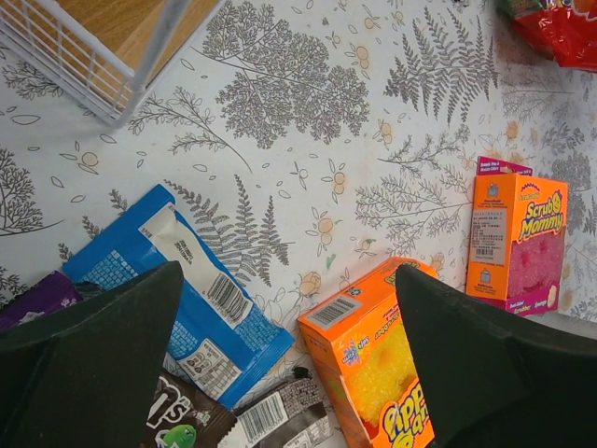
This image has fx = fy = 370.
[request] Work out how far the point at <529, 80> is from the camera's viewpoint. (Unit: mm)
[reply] 390
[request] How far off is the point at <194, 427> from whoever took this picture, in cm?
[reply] 21.2
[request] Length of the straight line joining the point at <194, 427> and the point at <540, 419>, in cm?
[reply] 19.8
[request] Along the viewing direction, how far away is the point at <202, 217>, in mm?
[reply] 222
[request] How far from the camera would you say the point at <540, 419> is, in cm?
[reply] 6.4
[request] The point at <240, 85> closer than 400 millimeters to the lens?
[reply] Yes.
